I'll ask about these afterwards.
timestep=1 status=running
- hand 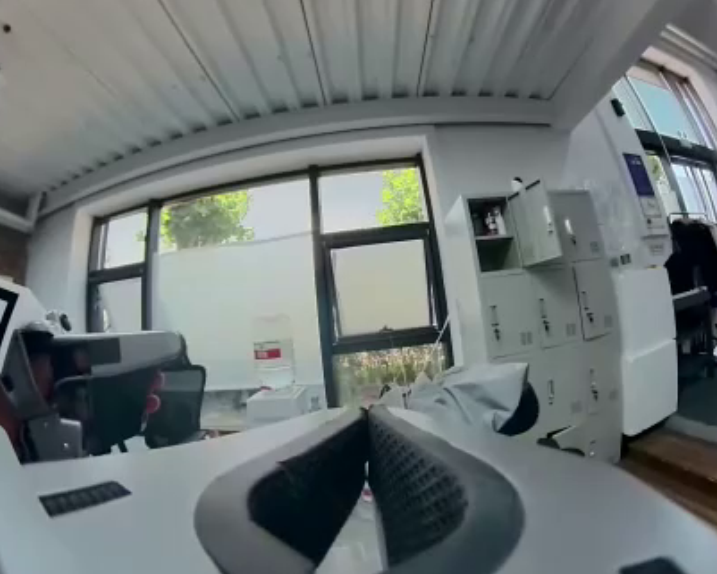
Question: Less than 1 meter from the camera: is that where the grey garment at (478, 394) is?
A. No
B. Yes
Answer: B. Yes

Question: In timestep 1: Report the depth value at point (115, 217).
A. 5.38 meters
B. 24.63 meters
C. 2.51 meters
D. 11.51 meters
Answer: C. 2.51 meters

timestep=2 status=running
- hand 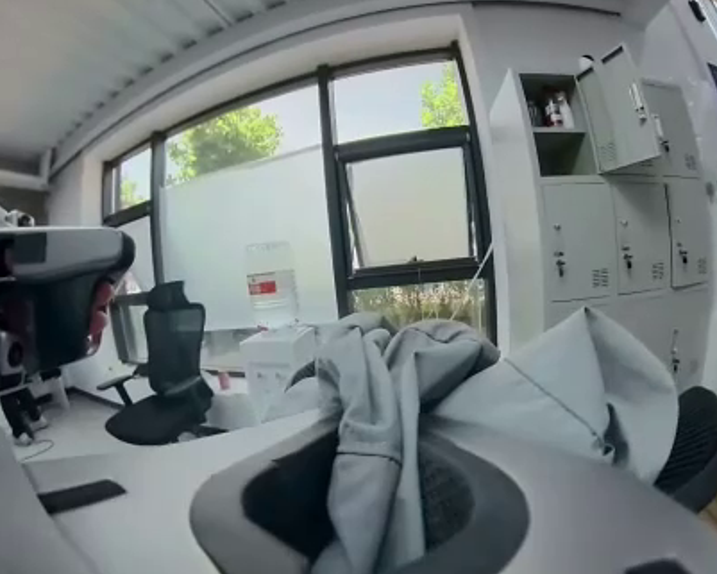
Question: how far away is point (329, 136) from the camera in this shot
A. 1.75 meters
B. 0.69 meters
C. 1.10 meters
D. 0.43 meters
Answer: A. 1.75 meters

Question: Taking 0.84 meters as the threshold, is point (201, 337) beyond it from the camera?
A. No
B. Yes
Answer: B. Yes

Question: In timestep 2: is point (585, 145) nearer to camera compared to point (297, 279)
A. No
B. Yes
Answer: B. Yes

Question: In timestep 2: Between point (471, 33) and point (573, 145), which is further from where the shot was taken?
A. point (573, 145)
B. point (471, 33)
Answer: B. point (471, 33)

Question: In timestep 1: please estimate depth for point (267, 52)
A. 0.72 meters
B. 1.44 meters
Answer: B. 1.44 meters

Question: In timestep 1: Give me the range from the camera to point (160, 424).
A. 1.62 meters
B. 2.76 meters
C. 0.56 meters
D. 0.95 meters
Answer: A. 1.62 meters

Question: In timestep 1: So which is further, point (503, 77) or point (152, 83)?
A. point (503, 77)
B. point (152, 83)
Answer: A. point (503, 77)

